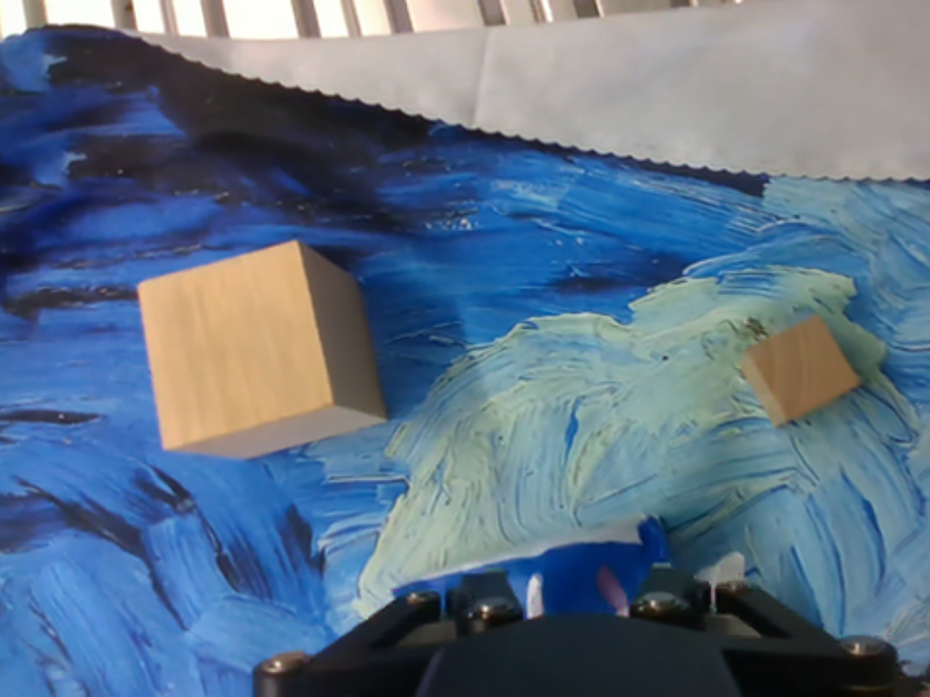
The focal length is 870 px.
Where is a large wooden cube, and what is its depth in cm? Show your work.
Position in the image: (264, 370)
Edges: (153, 377), (366, 327)
Size in pixels = sqrt((366 - 153)^2 + (377 - 327)^2) = 219 px
True size: about 7.5 cm
Depth = focal length * true size / size in pixels = 870 * 7.5 / 219 = 29.8 cm
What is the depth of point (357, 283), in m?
0.349
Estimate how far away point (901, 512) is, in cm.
32.1
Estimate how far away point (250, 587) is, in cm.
33.0
